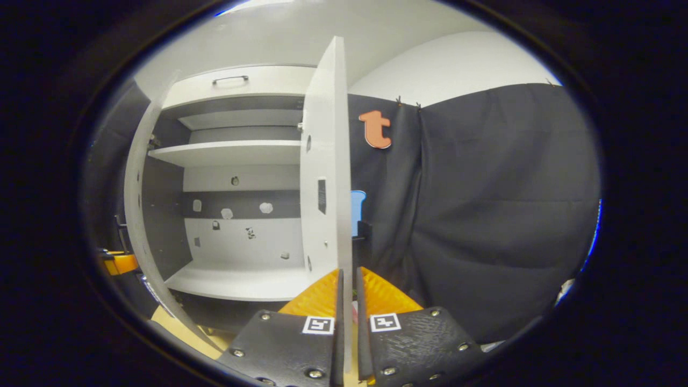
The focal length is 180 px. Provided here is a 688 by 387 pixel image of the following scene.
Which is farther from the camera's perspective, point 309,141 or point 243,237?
point 243,237

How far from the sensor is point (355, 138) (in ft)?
2.74

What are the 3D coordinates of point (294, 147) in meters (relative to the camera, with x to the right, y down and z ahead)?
(-0.121, -0.138, 0.383)

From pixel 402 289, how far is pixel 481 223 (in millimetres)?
624

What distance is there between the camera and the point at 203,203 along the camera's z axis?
1.473ft

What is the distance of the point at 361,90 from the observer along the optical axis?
1.87 m

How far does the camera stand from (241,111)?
0.37 metres

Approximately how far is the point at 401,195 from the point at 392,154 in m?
0.26

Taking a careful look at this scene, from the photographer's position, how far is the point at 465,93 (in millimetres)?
661

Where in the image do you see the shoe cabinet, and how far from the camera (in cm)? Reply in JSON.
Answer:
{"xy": [236, 86], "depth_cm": 27.3}

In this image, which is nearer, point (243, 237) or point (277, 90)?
point (277, 90)

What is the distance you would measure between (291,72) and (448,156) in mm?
809

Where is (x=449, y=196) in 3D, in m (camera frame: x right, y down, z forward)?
(0.496, -0.008, 0.715)

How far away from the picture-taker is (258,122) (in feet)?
1.60

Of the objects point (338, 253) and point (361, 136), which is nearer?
point (338, 253)

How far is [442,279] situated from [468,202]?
1.404ft

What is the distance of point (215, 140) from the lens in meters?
0.46

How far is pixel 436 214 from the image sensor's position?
30.12 inches
